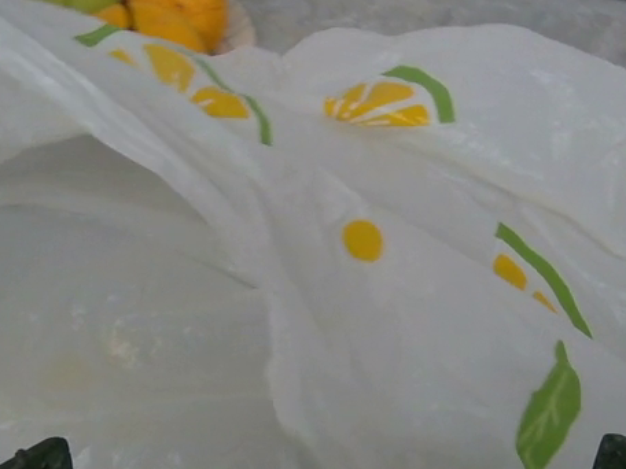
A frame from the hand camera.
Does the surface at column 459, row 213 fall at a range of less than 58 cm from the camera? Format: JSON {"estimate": true}
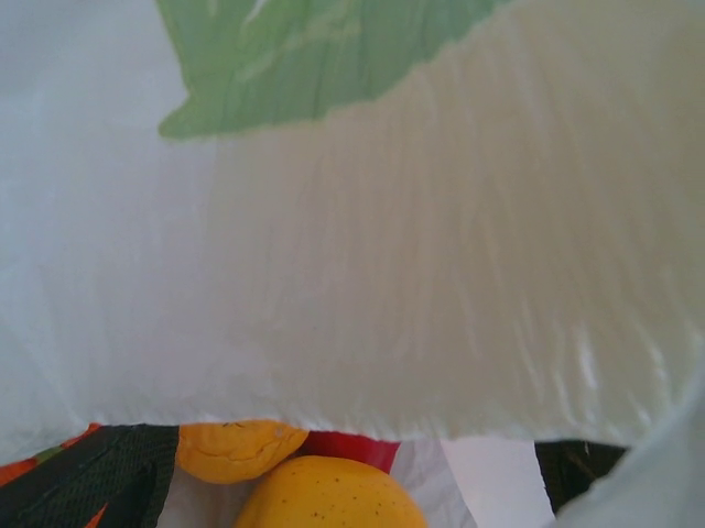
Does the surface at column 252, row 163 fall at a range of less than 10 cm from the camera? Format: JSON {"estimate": false}
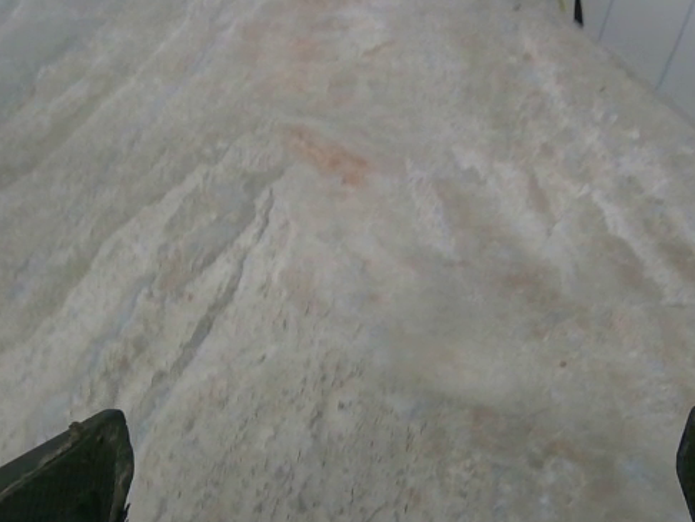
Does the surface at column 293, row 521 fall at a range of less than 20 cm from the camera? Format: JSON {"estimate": true}
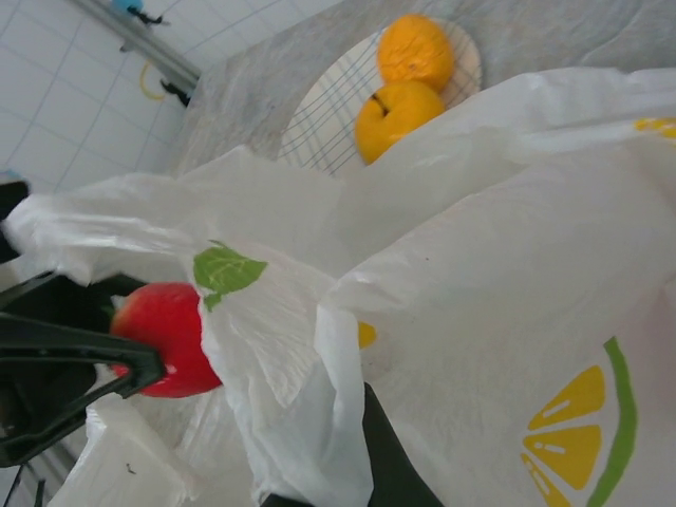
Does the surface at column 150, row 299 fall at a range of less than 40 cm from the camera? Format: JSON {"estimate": true}
